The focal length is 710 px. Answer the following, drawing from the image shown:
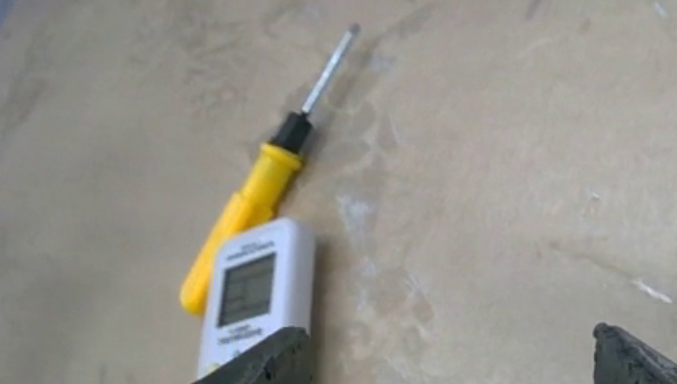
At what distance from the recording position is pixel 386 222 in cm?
27.6

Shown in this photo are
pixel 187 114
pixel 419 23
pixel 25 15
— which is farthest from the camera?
pixel 25 15

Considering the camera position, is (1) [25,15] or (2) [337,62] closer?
(2) [337,62]

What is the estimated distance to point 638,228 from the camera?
20.1 cm

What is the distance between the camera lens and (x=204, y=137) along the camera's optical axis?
0.397 metres

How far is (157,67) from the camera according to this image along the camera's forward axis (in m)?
0.472

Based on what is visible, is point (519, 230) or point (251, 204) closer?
point (519, 230)

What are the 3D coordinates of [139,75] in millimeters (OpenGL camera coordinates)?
(-125, 74, -484)

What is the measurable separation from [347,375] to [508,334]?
0.224 ft

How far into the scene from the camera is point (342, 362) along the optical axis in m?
0.263

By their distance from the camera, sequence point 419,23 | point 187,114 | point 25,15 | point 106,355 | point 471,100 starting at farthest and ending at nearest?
point 25,15 → point 187,114 → point 106,355 → point 419,23 → point 471,100

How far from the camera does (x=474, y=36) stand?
28.4 cm

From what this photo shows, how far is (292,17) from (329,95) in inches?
2.86

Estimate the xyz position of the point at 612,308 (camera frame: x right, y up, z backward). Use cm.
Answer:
(8.0, -3.4, -19.6)

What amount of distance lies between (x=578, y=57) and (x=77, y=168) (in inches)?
13.99

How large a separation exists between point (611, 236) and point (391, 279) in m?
0.086

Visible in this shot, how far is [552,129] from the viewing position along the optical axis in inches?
9.37

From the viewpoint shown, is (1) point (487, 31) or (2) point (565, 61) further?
(1) point (487, 31)

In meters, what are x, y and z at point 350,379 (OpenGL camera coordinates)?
(0.005, -0.068, -0.257)

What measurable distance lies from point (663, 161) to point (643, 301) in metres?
0.045

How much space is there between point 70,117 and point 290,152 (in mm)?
274

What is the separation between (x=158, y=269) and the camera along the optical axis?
376mm

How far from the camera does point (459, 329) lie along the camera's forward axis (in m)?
0.232
